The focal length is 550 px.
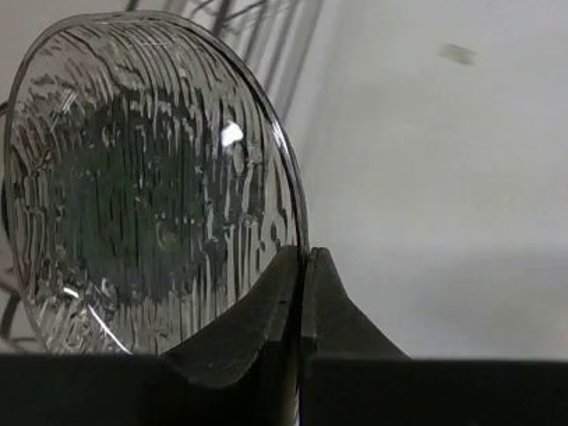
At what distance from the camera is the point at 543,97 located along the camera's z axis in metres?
0.285

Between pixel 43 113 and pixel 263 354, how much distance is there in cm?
15.5

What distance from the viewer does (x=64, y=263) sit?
208mm

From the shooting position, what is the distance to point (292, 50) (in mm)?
519

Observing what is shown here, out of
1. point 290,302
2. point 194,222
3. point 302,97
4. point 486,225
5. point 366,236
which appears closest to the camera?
point 290,302

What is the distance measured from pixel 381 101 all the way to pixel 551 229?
17.2cm

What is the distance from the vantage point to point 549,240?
256 mm

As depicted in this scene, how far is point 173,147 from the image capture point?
0.173 metres

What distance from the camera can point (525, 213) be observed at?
27.1 cm

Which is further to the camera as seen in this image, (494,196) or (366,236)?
(366,236)

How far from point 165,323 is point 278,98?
350 mm

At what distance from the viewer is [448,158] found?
12.74 inches

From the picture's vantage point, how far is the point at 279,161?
0.150 m

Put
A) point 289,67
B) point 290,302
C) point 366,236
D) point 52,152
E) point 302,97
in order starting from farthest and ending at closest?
point 289,67
point 302,97
point 366,236
point 52,152
point 290,302

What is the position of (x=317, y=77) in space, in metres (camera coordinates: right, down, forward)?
(0.029, -0.118, 0.471)

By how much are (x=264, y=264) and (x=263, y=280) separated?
0.044 meters

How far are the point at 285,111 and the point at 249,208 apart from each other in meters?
0.342

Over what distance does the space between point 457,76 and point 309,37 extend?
7.89 inches

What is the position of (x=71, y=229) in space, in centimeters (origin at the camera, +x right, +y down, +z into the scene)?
(-7.6, 0.6, 20.4)

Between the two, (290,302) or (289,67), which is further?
(289,67)

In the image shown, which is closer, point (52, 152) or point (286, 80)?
point (52, 152)

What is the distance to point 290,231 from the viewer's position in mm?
152

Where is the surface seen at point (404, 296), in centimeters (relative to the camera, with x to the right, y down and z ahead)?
(7.0, 4.8, 31.5)
